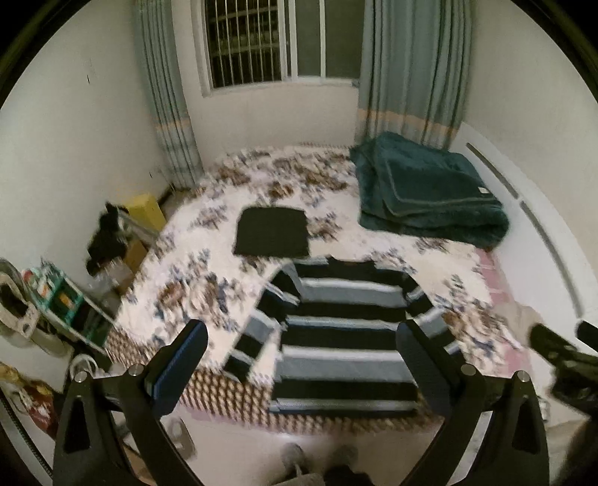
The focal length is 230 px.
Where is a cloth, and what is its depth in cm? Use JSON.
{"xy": [266, 231], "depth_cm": 96.2}
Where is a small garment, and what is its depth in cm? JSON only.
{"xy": [339, 313], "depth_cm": 79.5}
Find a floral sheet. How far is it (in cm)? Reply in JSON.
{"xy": [191, 276], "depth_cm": 91.1}
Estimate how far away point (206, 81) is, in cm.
145.6
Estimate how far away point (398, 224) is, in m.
0.995
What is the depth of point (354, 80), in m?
1.364
